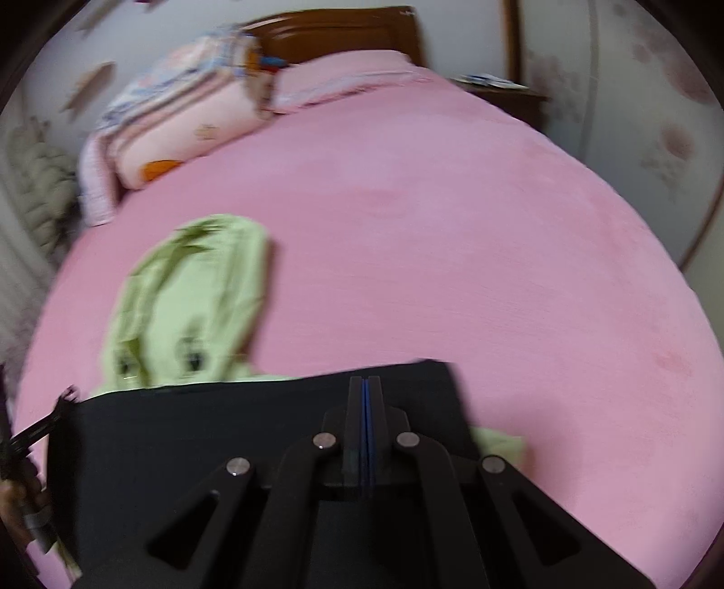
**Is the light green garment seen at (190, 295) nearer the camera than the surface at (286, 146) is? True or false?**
True.

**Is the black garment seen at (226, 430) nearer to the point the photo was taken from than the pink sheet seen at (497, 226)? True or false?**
True.

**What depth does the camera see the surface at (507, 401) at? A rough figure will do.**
19 cm.

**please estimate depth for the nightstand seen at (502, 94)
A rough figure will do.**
88 cm.

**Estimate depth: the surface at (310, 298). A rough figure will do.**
28 cm.

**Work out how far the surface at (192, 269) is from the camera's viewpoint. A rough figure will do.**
31 cm.

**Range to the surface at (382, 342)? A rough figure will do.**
24 cm.

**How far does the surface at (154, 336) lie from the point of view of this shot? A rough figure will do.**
26 cm.

